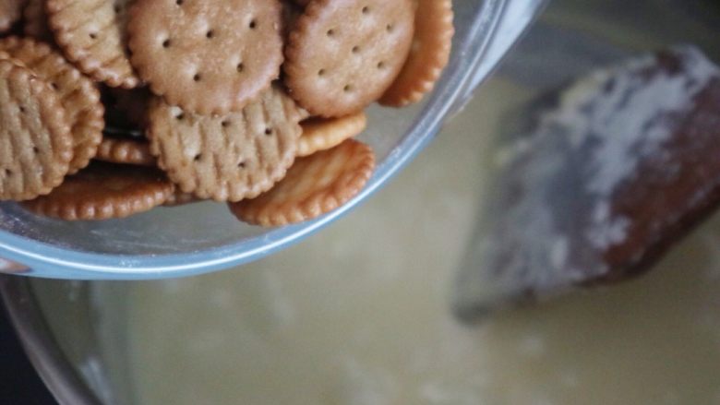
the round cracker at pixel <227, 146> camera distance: 38.8 centimetres
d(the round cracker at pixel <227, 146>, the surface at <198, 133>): 1.0 centimetres
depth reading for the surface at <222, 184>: 38.4 centimetres
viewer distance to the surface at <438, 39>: 40.5 centimetres
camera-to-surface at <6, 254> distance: 36.4 centimetres
